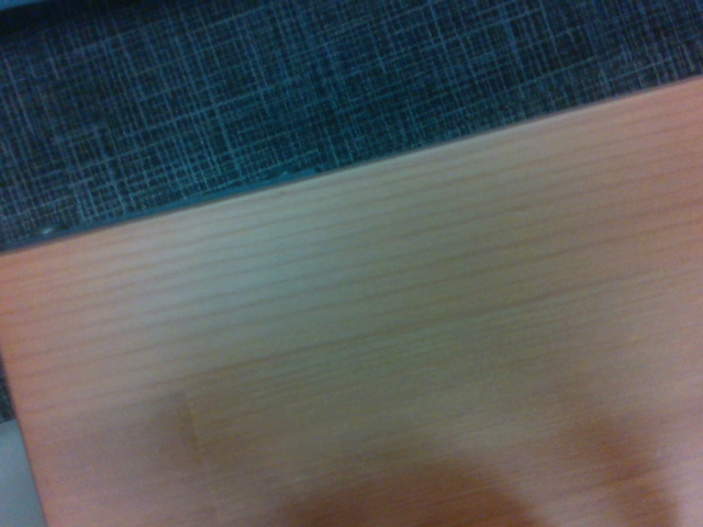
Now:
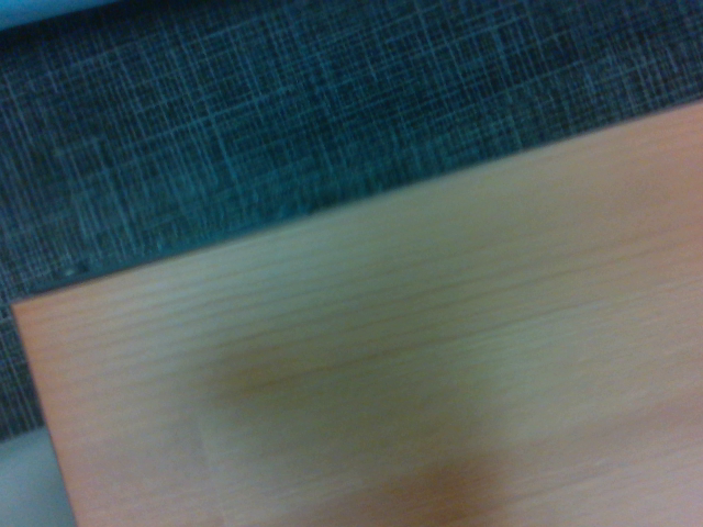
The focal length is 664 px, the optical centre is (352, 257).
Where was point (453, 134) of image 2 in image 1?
[462, 129]
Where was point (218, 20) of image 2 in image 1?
[224, 8]
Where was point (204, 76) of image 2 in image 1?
[209, 65]
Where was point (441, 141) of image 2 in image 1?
[450, 136]
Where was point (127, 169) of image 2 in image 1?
[128, 158]
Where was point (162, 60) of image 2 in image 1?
[166, 48]
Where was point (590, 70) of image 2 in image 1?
[604, 67]
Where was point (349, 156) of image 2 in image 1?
[356, 150]
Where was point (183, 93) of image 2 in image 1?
[187, 82]
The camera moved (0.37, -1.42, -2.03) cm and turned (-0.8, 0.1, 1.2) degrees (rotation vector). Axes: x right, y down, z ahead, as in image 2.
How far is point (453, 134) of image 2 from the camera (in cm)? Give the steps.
Same point in image 1: (462, 129)
Lens distortion: small
With the camera's turn undone = (462, 129) rotated by (0.8, -0.1, -1.2) degrees = (458, 117)
Shift in y = 117 - 134 = -17 px
Pixels from centre = 117 - 257 = -140 px
Depth = (focal length * move down - pixels from centre * move ahead) / shift = (664 * (-1.42) - (-140) * (-2.03)) / (-17) = (-942.88 - 284.2) / (-17) = -1227.08 / (-17) = 72.2 cm
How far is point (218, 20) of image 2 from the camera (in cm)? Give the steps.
Same point in image 1: (224, 8)
Lens distortion: small
With the camera's turn undone = (224, 8) rotated by (0.8, -0.1, -1.2) degrees = (217, 0)
Shift in y = 0 - 20 = -20 px
Pixels from centre = 0 - 257 = -257 px
Depth = (focal length * move down - pixels from centre * move ahead) / shift = (664 * (-1.42) - (-257) * (-2.03)) / (-20) = (-942.88 - 521.71) / (-20) = -1464.59 / (-20) = 73.2 cm
